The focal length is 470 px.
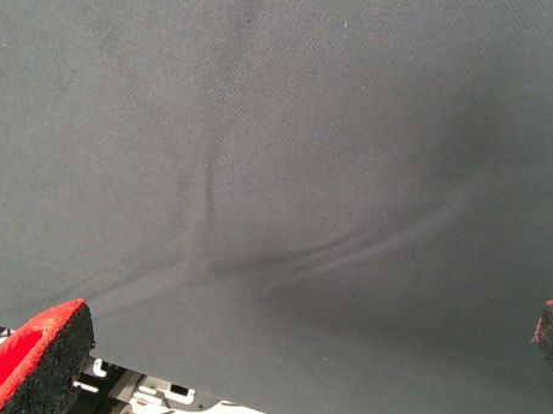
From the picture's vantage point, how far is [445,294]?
0.163m

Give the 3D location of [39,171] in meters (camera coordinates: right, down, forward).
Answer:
(-0.086, -0.013, 0.167)

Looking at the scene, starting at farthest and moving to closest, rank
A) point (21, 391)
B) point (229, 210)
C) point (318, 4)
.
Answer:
point (229, 210), point (318, 4), point (21, 391)

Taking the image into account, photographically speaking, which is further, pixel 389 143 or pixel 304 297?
pixel 304 297

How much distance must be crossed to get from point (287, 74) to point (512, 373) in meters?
0.136

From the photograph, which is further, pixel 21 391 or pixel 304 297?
pixel 304 297

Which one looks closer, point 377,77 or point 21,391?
point 21,391

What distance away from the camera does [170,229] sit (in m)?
0.169

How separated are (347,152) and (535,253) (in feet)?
0.233

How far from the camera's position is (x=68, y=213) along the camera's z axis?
0.172 m

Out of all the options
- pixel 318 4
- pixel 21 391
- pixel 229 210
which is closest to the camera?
pixel 21 391

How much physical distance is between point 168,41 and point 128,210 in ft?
0.201

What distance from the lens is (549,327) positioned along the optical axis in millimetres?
94

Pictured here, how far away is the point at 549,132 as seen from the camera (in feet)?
0.455

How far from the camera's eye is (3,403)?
0.066m

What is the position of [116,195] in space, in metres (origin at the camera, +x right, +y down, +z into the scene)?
(-0.058, -0.004, 0.167)

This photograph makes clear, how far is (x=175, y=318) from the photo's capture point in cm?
18.3

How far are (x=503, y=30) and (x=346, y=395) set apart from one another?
141 millimetres

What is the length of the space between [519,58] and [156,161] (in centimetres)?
11.8

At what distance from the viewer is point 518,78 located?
0.135 meters

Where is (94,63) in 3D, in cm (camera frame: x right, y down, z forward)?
(-5.9, -4.7, 15.0)

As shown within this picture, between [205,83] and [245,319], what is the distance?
89 millimetres

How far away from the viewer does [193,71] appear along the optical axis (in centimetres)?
14.7
